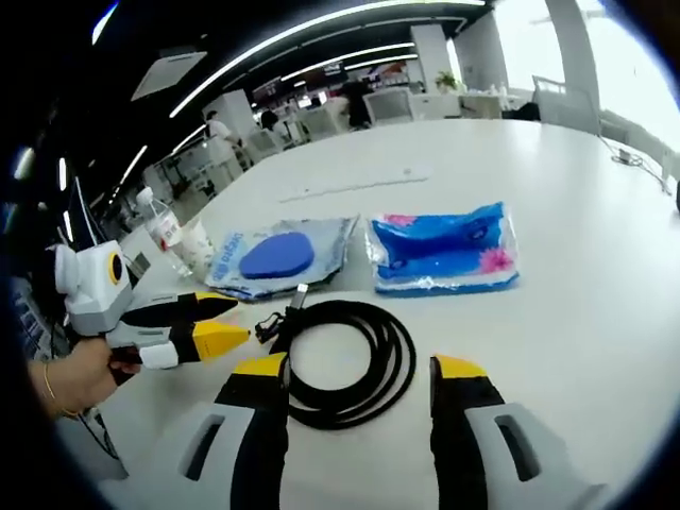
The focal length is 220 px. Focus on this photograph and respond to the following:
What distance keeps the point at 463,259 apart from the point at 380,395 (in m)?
0.135

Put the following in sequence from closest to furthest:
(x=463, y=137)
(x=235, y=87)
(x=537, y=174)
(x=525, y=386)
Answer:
1. (x=525, y=386)
2. (x=537, y=174)
3. (x=463, y=137)
4. (x=235, y=87)

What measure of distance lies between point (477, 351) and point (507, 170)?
0.339 meters

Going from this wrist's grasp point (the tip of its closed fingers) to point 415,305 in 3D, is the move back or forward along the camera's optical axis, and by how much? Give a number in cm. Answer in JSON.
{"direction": "forward", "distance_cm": 5.1}

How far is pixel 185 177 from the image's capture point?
13.124 ft

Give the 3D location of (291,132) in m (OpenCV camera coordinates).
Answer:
(-0.862, -1.729, 2.644)

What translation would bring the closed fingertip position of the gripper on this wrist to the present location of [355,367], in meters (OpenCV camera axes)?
(-0.011, 0.024, 0.024)

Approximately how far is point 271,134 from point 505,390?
309.4 cm

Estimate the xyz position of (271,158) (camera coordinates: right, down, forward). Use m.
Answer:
(-0.386, -0.463, 0.921)

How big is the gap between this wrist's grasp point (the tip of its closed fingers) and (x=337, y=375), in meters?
0.045

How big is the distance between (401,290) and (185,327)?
17.9cm

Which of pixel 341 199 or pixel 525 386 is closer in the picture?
pixel 525 386

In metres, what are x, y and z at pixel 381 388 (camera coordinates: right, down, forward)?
(0.018, 0.087, 0.133)

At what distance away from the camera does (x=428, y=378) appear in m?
0.131

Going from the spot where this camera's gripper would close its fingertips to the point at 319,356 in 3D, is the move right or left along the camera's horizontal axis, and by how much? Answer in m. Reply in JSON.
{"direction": "left", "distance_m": 0.039}

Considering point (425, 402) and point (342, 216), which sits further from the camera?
point (342, 216)

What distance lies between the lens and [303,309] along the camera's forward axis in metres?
0.190

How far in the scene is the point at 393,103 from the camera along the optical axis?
1.732m

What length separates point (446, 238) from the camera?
0.633ft

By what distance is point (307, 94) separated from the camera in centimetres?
266.0

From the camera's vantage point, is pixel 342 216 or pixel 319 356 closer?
pixel 319 356

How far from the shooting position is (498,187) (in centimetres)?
27.7

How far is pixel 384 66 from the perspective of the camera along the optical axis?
4028 millimetres

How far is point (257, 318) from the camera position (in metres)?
0.212

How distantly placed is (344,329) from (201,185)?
5.102 metres

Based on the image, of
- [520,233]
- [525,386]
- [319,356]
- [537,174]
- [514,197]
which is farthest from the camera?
[537,174]

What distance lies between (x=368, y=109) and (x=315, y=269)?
216.0 centimetres
